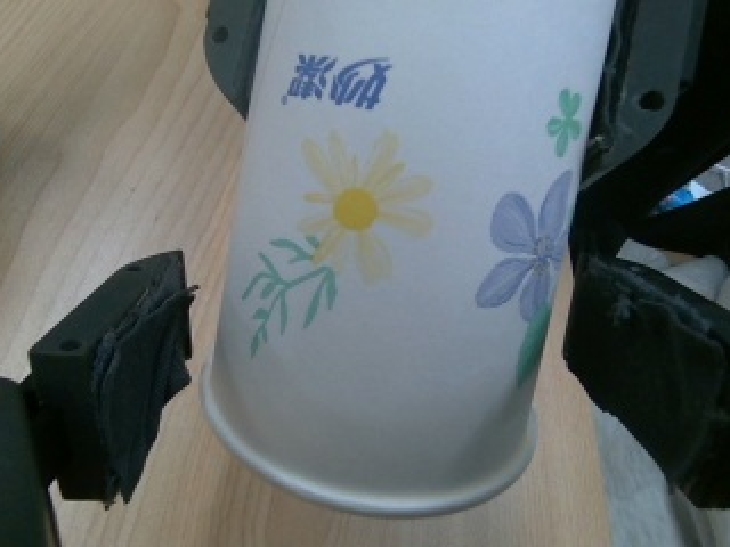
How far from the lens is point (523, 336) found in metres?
0.083

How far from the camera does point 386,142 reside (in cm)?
6.2

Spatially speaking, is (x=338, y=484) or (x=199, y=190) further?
(x=199, y=190)

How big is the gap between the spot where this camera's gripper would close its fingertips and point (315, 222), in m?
0.042

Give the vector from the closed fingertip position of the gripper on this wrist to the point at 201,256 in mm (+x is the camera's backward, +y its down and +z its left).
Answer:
(-91, -9, 70)

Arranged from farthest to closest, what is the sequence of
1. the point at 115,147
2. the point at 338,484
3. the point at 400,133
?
the point at 115,147 > the point at 338,484 > the point at 400,133

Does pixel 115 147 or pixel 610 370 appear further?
pixel 115 147

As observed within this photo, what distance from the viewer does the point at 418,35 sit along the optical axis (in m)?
0.064

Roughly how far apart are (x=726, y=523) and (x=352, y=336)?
19.6 cm

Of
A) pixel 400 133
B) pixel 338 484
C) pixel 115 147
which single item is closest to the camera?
pixel 400 133

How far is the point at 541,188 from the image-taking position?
0.072 metres

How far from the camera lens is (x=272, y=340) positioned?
8.1 cm

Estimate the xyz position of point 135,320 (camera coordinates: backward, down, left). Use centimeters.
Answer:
(-6.8, 0.7, 3.3)

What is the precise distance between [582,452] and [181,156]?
0.221 meters

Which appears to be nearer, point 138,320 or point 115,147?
point 138,320

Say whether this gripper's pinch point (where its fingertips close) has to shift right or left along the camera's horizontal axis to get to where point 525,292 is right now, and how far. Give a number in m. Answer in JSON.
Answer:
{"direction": "right", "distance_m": 0.024}

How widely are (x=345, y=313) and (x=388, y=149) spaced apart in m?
0.026

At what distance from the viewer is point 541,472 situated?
0.206 metres

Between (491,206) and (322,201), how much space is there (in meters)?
0.023

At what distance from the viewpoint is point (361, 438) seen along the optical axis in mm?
81

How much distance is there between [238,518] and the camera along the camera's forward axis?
159mm

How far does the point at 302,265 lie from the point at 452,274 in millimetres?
23

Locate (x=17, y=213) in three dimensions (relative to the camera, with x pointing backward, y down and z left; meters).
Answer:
(-0.184, -0.024, 0.137)

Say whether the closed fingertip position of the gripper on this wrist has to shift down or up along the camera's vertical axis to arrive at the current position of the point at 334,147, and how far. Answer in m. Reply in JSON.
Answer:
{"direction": "up", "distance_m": 0.018}

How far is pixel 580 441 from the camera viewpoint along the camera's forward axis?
220mm

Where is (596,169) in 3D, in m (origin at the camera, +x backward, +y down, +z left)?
(-0.087, -0.018, -0.039)
